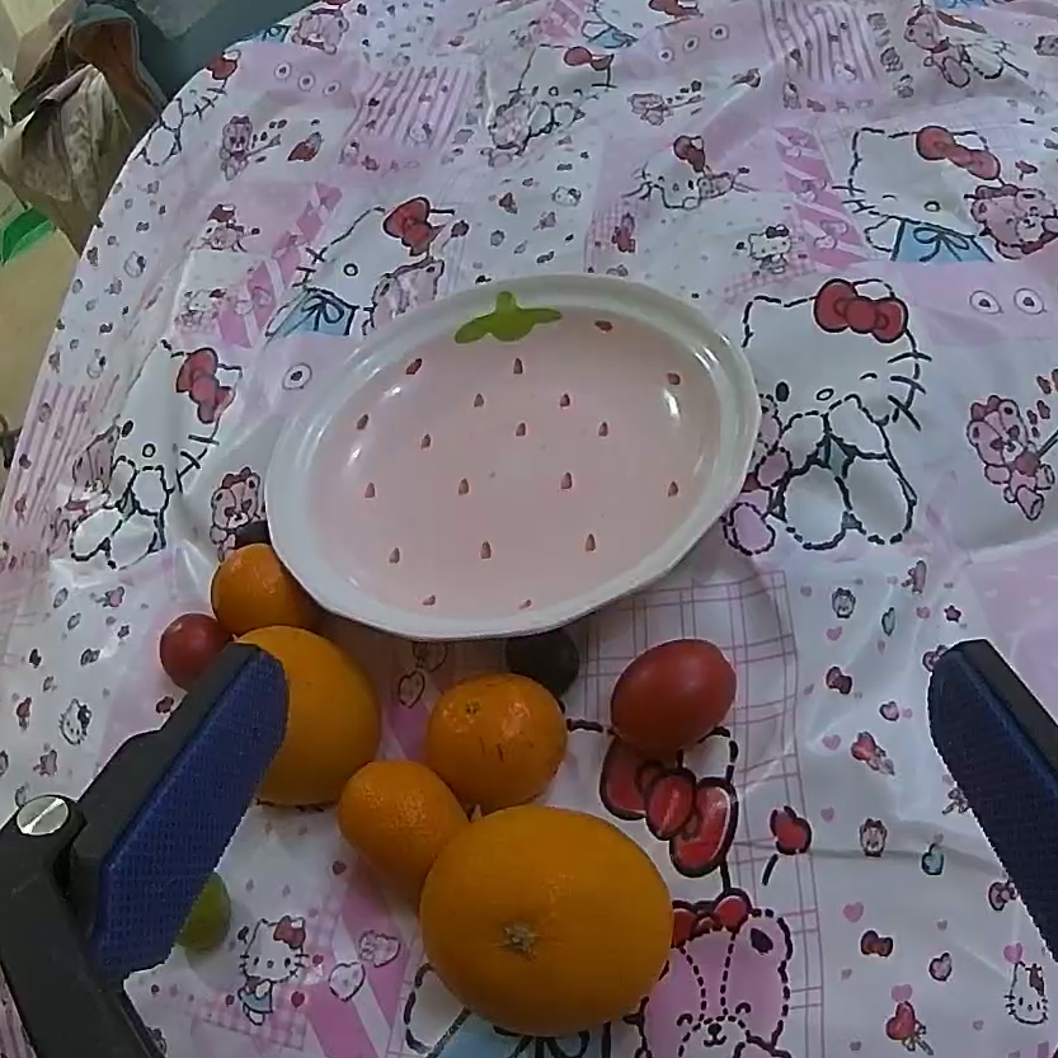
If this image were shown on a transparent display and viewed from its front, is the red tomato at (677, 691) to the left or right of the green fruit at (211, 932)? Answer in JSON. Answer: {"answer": "right"}
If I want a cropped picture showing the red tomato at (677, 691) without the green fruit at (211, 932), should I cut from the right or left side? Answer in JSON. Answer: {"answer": "left"}
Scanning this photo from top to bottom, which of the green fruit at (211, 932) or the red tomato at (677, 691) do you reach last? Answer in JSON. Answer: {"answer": "the green fruit"}
